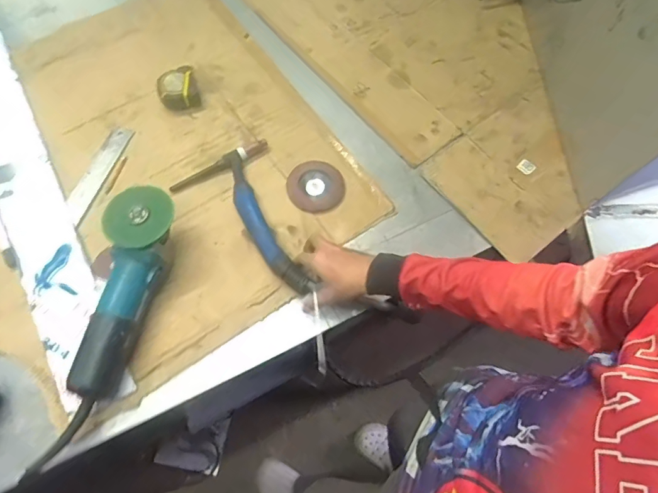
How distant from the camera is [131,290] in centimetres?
59.3

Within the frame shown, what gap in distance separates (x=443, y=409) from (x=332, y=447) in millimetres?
880

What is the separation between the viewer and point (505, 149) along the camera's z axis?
77.5cm

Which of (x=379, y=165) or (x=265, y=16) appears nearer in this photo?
(x=379, y=165)

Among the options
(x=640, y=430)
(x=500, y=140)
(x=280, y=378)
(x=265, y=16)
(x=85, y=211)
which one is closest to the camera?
(x=640, y=430)

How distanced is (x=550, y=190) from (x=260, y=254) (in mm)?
504

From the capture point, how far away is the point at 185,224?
70.1 centimetres

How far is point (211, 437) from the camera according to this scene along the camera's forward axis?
1.299 m

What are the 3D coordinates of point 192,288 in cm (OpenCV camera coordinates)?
(-20.9, 6.4, 67.0)

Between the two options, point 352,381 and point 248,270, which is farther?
point 352,381

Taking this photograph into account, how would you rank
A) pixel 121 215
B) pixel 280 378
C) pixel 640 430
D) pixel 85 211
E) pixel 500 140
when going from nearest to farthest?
pixel 640 430
pixel 121 215
pixel 85 211
pixel 500 140
pixel 280 378

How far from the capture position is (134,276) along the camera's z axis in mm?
599

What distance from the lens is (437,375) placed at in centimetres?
139.4

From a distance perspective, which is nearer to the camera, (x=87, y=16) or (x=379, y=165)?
(x=379, y=165)

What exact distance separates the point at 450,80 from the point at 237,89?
1.331 ft

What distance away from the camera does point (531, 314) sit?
17.40 inches

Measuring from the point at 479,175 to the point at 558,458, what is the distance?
22.16 inches

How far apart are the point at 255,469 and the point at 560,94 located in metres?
1.253

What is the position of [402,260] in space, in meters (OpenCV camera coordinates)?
(0.091, 0.017, 0.542)

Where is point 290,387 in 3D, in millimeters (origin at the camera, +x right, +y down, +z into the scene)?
(-117, 432, 1338)

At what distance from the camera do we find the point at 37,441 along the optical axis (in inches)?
22.76

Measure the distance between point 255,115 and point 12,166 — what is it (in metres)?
0.415

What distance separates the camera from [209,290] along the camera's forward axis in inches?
26.22
